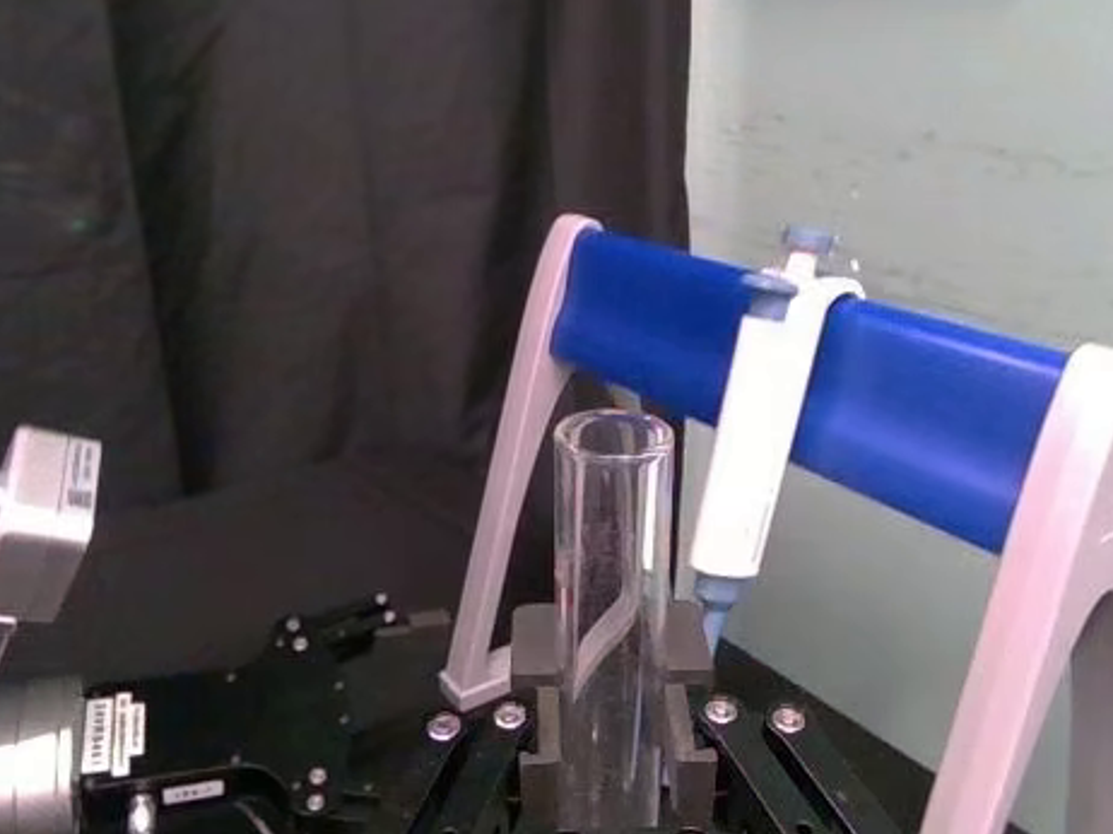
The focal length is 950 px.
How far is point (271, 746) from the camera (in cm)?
35.7
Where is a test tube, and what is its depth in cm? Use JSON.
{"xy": [608, 741], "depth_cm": 14.4}
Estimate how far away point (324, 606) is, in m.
0.641
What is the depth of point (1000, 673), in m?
0.296
